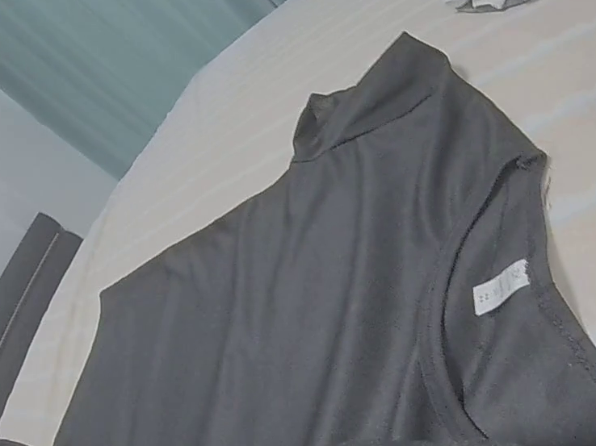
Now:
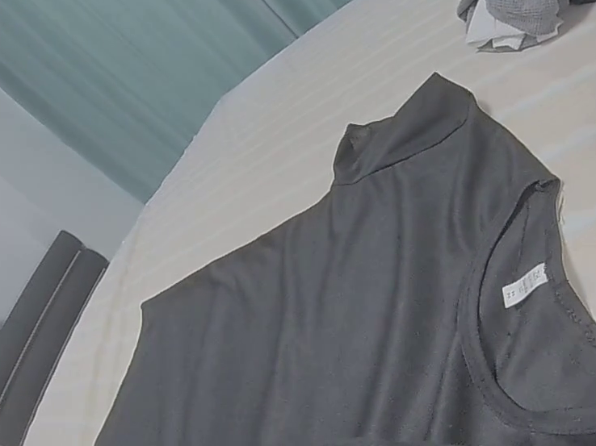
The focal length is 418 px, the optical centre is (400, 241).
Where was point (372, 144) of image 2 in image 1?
[335, 116]
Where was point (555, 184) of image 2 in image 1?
[540, 160]
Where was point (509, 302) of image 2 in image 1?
[481, 308]
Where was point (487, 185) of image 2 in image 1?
[460, 161]
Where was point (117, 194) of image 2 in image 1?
[98, 175]
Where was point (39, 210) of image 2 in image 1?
[17, 194]
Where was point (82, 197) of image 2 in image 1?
[60, 178]
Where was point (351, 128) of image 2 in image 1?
[314, 98]
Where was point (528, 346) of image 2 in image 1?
[504, 364]
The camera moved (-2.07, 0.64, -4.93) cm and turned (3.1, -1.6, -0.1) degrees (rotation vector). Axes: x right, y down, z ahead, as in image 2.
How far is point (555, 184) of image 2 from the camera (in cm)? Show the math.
Match in image 1: (540, 160)
Lens distortion: too large to triangulate
Depth ≈ 28.1 cm
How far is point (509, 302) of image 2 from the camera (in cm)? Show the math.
Match in image 1: (481, 308)
Lens distortion: small
Corrected for the turn = (481, 308) rotated by (-3.1, 1.6, 0.1) degrees = (494, 332)
Parallax in y = 332 − 302 = 30 px
Pixels from centre = 332 − 241 = 91 px
Depth = (focal length × move down − pixels from centre × move ahead) ÷ parallax = (418 × 0.64 − 91 × (-4.93)) ÷ 30 = (267.52 − (-448.63)) ÷ 30 = 716.15 ÷ 30 = 23.9 cm
